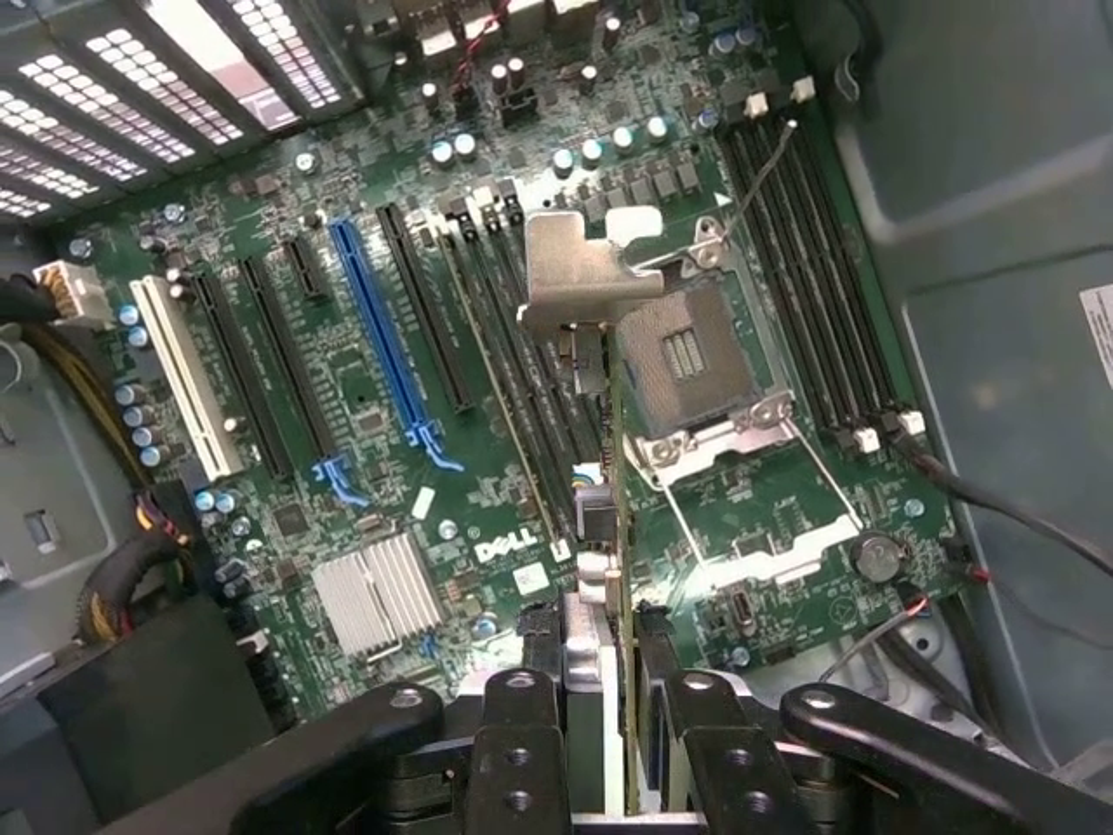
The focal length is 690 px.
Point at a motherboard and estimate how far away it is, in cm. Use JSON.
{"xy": [392, 456], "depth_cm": 29.2}
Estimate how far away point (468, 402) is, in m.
0.283
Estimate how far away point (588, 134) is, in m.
0.286
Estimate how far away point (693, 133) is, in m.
0.287
